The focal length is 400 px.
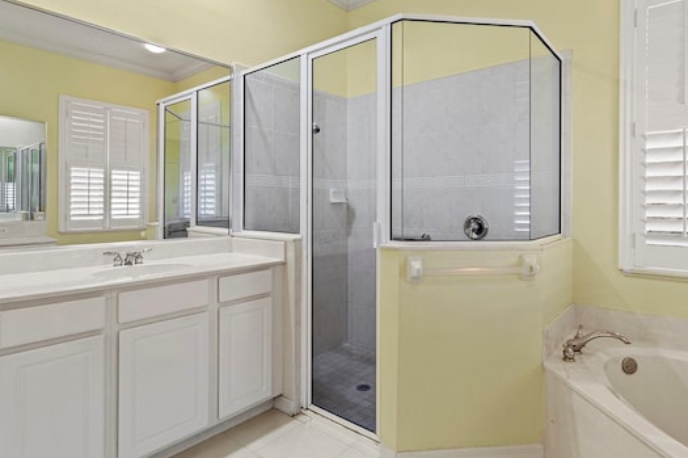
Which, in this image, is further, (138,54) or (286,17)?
(286,17)

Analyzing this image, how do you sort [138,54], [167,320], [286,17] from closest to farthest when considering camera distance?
[167,320] → [138,54] → [286,17]

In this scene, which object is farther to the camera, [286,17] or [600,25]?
[286,17]

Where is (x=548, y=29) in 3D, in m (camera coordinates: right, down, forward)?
(1.22, -1.19, 2.37)

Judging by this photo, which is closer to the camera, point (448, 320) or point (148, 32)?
point (448, 320)

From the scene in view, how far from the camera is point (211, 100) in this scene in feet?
8.09

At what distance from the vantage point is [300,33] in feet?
9.81

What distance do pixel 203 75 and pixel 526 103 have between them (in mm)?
1917

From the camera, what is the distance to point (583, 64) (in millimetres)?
2243

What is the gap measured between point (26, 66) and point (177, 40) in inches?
29.9

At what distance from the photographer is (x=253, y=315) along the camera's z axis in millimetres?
2174

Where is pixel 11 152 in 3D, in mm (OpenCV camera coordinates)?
(-1418, -324, 1732)

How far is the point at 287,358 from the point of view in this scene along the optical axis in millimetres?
2320

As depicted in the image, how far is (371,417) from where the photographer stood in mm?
2157

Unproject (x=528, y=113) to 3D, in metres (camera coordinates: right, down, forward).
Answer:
(1.08, -0.67, 2.31)

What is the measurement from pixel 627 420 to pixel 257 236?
197cm

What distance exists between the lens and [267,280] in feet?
7.42

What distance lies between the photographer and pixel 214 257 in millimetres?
2347

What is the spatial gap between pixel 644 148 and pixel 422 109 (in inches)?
47.8

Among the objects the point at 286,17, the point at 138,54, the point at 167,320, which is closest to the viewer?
the point at 167,320

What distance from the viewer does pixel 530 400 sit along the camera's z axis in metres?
1.84

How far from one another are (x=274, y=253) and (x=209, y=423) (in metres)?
0.93

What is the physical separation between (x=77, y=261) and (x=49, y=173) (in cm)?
42
